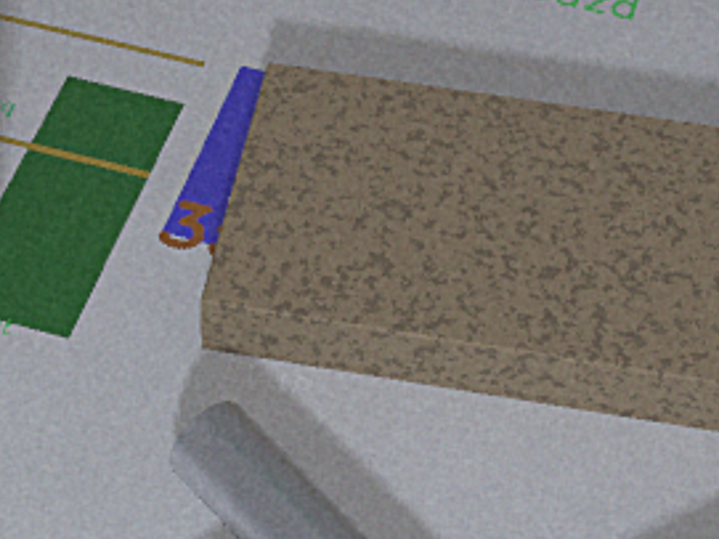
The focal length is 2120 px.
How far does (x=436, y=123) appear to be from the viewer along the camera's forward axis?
2.235ft

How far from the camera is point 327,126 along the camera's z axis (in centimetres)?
67.9

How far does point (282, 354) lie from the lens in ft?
2.11

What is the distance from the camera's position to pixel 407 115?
0.68 metres

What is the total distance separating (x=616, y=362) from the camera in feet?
2.04

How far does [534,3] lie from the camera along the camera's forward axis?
75.4 centimetres

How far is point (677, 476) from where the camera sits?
24.66 inches
